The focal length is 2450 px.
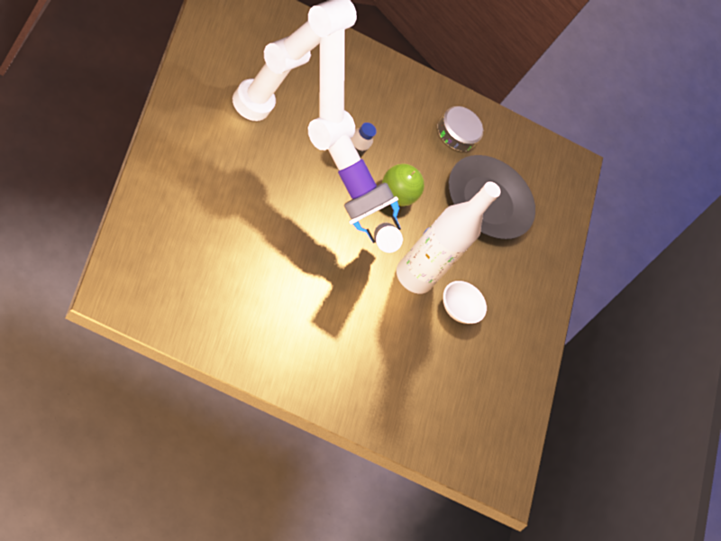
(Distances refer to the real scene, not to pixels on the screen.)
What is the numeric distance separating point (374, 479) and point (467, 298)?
0.686 meters

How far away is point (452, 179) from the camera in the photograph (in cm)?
462.5

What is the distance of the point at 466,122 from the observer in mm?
4691

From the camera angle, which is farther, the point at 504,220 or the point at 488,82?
the point at 488,82

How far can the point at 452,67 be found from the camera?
5684mm

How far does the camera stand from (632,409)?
4.803m

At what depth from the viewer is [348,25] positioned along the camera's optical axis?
4.275 metres

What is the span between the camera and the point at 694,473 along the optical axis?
172.23 inches

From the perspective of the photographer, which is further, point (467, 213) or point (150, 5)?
point (150, 5)

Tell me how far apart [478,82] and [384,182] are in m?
1.193

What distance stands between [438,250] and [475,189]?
0.328 metres

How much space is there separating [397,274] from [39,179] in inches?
37.99

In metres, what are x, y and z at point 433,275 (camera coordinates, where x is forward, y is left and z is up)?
(4.415, -0.131, -0.009)

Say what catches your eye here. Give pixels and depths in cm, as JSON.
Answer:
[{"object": "plate", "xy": [506, 207], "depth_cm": 466.7}, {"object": "bowl", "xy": [464, 302], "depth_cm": 449.9}]

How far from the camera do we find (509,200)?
468.0 cm

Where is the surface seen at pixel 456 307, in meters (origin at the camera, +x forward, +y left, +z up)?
(4.484, -0.176, -0.067)

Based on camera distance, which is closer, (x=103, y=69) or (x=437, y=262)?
(x=437, y=262)

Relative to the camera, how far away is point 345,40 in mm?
4711
